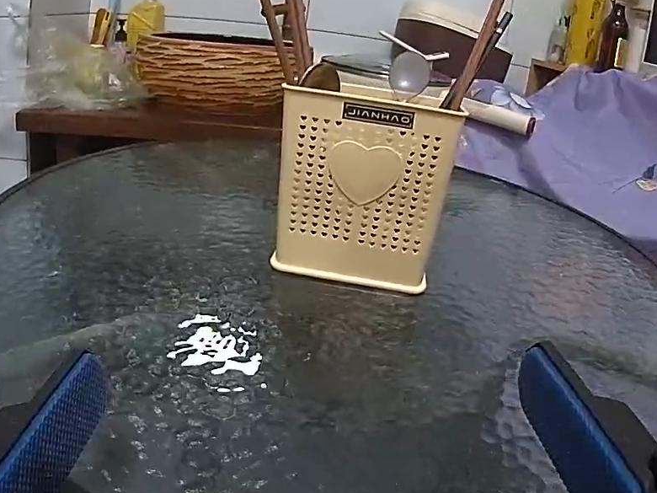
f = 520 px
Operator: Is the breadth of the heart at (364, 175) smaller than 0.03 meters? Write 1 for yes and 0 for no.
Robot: 0
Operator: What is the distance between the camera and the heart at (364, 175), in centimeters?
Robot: That's 39.7 centimeters.
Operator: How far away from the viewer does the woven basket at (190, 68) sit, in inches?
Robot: Estimated at 36.8 inches.
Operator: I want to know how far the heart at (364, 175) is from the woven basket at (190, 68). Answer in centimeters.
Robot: My estimate is 64.4 centimeters.
